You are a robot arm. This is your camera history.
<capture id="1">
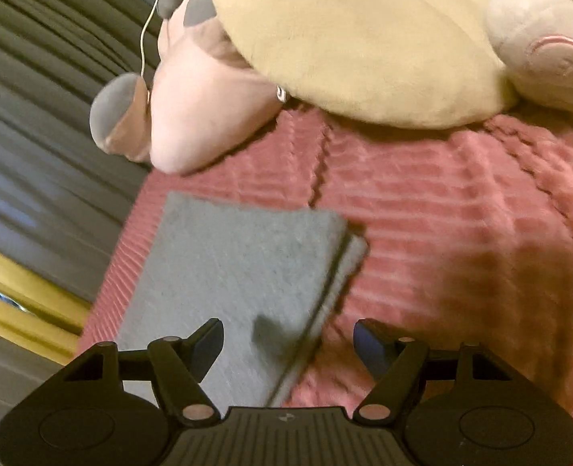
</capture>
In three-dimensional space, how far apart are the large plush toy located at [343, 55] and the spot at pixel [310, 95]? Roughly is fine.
3 cm.
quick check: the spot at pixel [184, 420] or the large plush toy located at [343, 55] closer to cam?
The spot at pixel [184, 420].
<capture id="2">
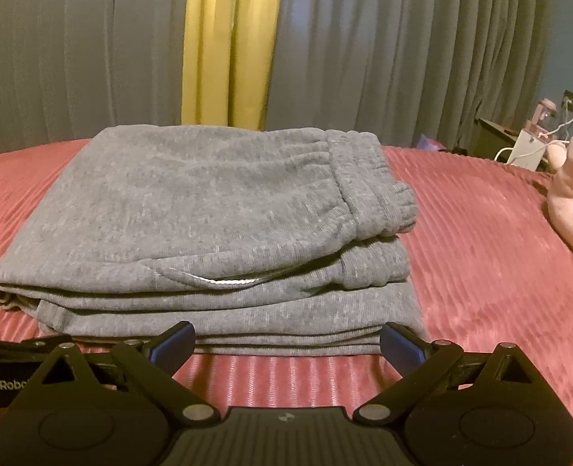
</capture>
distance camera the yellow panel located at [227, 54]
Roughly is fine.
97 cm.
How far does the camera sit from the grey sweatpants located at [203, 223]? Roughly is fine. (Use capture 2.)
21 cm.
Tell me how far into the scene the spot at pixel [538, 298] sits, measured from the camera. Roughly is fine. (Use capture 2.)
24 cm.
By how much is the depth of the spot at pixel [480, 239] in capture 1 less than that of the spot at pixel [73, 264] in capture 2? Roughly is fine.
3 cm.
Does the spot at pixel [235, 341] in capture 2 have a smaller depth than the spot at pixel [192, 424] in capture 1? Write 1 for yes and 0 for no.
0
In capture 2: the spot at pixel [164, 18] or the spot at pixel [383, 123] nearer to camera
The spot at pixel [164, 18].
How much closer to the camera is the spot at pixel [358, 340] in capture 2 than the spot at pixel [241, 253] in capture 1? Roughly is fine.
3 cm.
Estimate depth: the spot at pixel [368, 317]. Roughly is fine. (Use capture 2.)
17 cm.
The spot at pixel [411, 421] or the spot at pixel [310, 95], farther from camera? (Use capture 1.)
The spot at pixel [310, 95].
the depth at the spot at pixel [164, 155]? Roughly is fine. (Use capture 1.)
34 cm.
